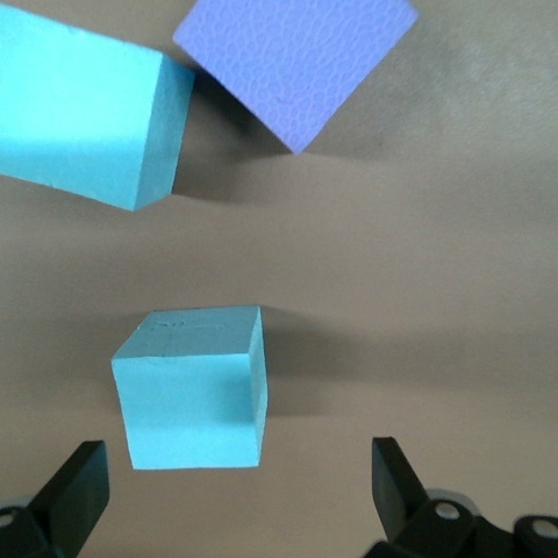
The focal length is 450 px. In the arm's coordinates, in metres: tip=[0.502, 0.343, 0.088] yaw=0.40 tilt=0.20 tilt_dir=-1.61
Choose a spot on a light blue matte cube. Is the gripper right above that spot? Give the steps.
Light blue matte cube: at (191, 377)
Spot straight below the gripper: (250, 397)
Offset right in the image ~ -0.025 m
Offset up in the image ~ 0.010 m
Image right, in the arm's axes = (cos(yaw), sin(yaw)) = (cos(0.40), sin(0.40)) = (0.921, 0.389)
Image up, in the arm's axes = (-sin(yaw), cos(yaw)) = (-0.389, 0.921)
Move = offset right * image right + offset up * image up = -0.025 * (0.921, 0.389) + 0.010 * (-0.389, 0.921) = (-0.027, -0.001) m
New position = tip + move = (0.502, 0.343) + (-0.027, -0.001) = (0.475, 0.342) m
Distance to move = sqrt((-0.027)**2 + (-0.001)**2) = 0.027 m
Lined up (within 0.02 m)? 0.027 >= 0.02, so no
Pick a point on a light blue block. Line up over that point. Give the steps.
Light blue block: at (87, 109)
Spot straight below the gripper: (250, 397)
Offset right in the image ~ -0.058 m
Offset up in the image ~ 0.118 m
Image right, in the arm's axes = (cos(yaw), sin(yaw)) = (cos(0.40), sin(0.40)) = (0.921, 0.389)
Image up, in the arm's axes = (-sin(yaw), cos(yaw)) = (-0.389, 0.921)
Move = offset right * image right + offset up * image up = -0.058 * (0.921, 0.389) + 0.118 * (-0.389, 0.921) = (-0.099, 0.086) m
New position = tip + move = (0.502, 0.343) + (-0.099, 0.086) = (0.403, 0.429) m
Distance to move = sqrt((-0.099)**2 + 0.086**2) = 0.131 m
Lined up before moving (within 0.02 m)? 0.131 >= 0.02, so no
